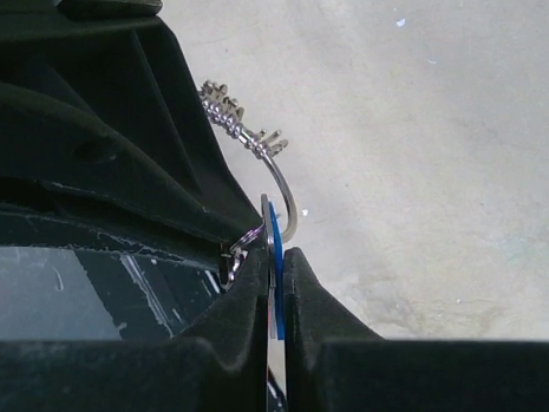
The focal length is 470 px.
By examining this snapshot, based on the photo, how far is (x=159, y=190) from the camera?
118mm

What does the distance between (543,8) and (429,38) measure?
0.08 m

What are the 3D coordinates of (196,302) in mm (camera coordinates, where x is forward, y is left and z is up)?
(422, 71, -88)

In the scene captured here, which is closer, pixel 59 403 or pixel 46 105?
pixel 59 403

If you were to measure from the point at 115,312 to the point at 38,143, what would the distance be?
15.14 inches

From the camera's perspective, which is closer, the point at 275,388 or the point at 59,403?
the point at 59,403

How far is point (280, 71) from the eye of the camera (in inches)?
14.66

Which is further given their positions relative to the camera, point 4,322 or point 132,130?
point 4,322

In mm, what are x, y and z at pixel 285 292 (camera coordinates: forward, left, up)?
(103, -2, -19)

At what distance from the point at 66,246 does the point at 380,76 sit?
29.4cm

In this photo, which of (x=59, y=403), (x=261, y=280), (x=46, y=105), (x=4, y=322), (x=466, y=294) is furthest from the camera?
(x=4, y=322)

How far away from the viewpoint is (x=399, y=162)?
0.36m

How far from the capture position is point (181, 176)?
13.6cm

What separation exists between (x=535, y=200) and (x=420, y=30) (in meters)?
0.16

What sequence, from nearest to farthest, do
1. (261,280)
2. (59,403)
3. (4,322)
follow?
(59,403), (261,280), (4,322)

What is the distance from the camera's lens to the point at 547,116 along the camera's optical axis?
0.34 m

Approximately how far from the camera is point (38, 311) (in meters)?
0.46

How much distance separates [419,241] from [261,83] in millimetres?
181

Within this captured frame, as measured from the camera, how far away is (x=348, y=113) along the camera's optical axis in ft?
1.20

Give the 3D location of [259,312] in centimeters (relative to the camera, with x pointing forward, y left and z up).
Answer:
(9.1, 0.3, -2.1)

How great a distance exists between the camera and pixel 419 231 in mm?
372

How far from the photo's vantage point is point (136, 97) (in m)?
0.13

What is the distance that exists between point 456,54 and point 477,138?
0.07m
